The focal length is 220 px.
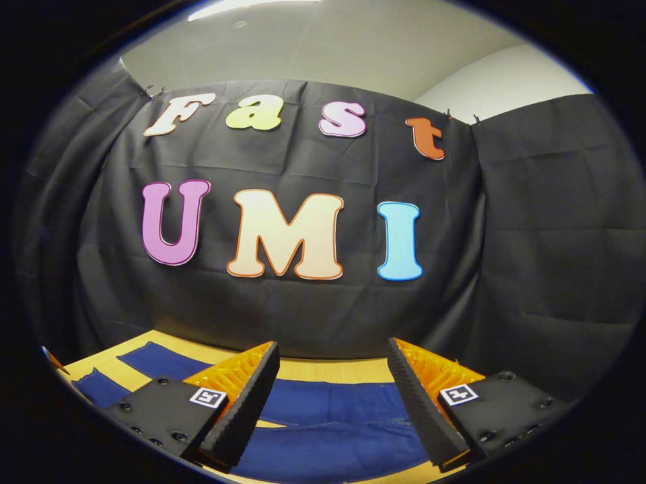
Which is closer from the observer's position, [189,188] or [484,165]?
[189,188]

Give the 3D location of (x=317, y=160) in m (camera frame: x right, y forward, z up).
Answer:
(-0.019, 0.595, 0.275)

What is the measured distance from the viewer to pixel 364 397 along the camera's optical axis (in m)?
0.404

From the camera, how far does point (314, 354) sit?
58.5 cm

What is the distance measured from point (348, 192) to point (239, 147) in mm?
372

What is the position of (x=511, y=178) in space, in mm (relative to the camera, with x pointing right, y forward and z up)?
(731, 557, 293)

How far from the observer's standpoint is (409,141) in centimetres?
65.1

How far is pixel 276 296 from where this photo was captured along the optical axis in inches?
21.23

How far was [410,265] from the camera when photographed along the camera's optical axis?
2.017 feet

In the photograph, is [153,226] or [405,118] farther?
[405,118]

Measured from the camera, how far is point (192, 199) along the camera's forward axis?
0.495 metres

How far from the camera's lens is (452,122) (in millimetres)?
695

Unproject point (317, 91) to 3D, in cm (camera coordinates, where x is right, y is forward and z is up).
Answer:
(-3.4, 63.8, 66.7)

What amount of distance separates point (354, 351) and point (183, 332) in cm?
57.0

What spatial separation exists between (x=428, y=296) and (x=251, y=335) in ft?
1.903

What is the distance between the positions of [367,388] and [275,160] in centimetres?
77.3

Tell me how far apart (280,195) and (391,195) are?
328 millimetres

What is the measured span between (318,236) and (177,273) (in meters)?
0.415

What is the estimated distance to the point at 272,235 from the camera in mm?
541

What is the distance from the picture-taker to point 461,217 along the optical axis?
662mm
